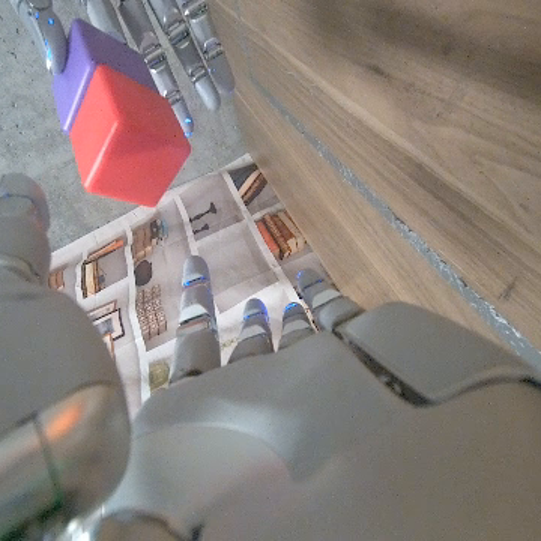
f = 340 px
Determine the physical width of the red block at (132, 149). (in inches)
=> 2.2 inches
